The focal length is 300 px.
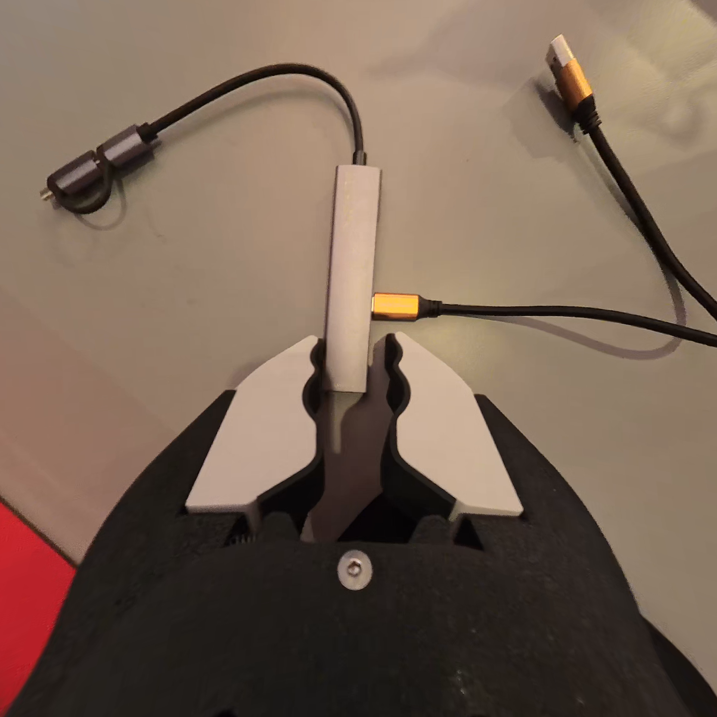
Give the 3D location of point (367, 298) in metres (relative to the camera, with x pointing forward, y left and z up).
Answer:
(0.140, -0.004, 0.028)

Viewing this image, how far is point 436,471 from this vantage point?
70 millimetres

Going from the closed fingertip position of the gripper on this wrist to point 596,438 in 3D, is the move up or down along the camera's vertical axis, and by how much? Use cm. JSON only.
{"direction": "down", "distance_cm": 4.6}

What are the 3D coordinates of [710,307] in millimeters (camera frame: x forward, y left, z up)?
(135, -158, 23)

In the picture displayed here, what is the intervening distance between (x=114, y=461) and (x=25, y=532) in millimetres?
49

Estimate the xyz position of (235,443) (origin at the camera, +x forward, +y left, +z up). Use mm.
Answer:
(76, 31, -21)

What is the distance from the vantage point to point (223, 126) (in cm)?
15.2

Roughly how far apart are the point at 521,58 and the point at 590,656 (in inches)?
8.77

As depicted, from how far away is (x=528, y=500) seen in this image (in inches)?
2.53

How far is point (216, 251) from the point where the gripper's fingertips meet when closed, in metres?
0.083

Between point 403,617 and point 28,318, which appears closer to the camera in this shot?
point 403,617

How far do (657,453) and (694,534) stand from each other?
4.0 cm

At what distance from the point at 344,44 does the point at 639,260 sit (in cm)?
18.0

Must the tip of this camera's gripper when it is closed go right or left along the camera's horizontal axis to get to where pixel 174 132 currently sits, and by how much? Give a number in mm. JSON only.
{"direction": "left", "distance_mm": 92}

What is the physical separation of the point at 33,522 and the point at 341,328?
0.179 meters

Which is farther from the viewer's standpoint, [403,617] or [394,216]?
[394,216]

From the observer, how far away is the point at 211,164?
0.497ft

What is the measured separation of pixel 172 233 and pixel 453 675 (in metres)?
0.186

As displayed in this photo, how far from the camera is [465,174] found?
0.148 metres

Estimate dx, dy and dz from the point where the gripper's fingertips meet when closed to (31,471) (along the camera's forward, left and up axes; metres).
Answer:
(0.005, 0.161, -0.064)

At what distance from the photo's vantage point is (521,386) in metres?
0.144

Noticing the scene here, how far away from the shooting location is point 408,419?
84 millimetres

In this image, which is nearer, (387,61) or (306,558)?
(306,558)

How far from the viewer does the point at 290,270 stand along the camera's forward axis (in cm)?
14.9

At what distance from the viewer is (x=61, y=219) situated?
0.153 meters
